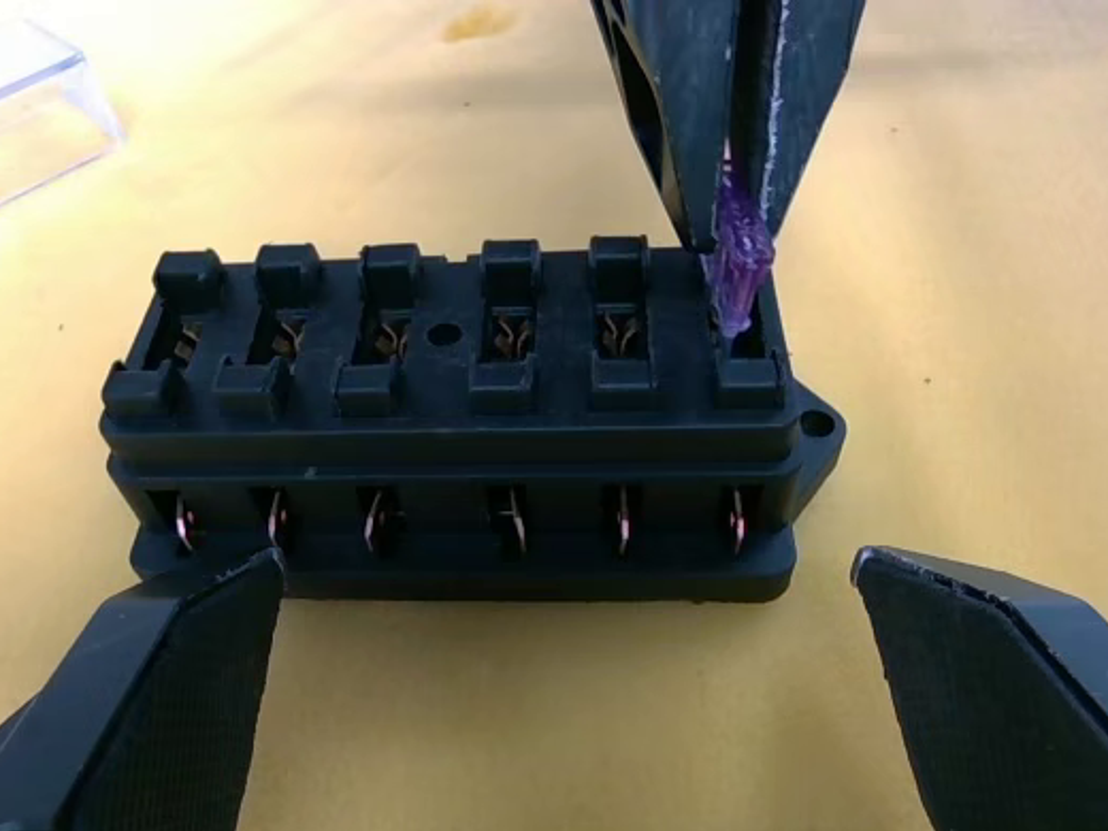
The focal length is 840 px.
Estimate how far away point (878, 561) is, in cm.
9.4
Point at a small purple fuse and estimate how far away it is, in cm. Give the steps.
Location: (740, 261)
Opposite edges: (722, 334), (751, 199)
Span in the image = sqrt((751 - 722)^2 + (334 - 199)^2) = 138 px
Actual span ≈ 1.7 cm
Depth = focal length * actual span / span in the image = 840 * 1.7 / 138 = 10.3 cm
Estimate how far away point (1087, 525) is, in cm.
12.1
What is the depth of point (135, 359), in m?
0.117
